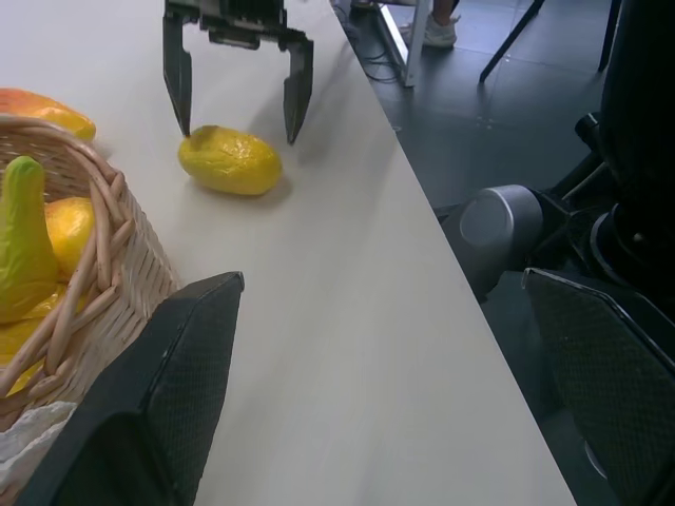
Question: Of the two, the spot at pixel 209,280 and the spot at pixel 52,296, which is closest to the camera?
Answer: the spot at pixel 209,280

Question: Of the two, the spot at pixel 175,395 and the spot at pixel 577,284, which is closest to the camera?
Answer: the spot at pixel 175,395

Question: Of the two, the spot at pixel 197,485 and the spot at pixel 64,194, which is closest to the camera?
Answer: the spot at pixel 197,485

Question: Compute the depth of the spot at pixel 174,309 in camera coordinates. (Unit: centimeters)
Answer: 7.4 cm

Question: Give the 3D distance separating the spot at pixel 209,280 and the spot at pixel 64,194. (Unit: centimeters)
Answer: 21.3 cm

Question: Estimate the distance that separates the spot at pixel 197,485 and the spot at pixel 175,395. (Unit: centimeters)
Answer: 1.9 cm

